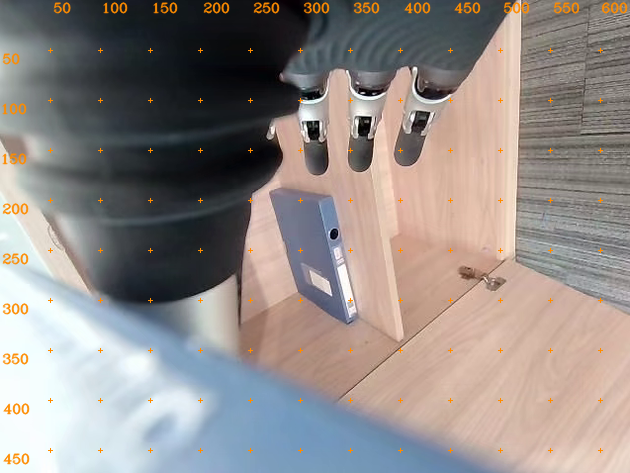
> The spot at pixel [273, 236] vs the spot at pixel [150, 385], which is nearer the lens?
the spot at pixel [150, 385]
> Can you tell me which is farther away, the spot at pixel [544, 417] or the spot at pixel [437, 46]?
the spot at pixel [544, 417]
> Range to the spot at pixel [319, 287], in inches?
approximately 19.1 inches
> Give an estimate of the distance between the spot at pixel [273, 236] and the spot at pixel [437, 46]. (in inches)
approximately 17.3 inches
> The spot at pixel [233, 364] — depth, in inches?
approximately 3.9 inches
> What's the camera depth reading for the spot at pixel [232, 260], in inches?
approximately 3.0 inches
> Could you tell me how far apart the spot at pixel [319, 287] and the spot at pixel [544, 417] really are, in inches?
approximately 11.8 inches
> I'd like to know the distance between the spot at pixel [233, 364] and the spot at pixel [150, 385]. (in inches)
approximately 1.8 inches
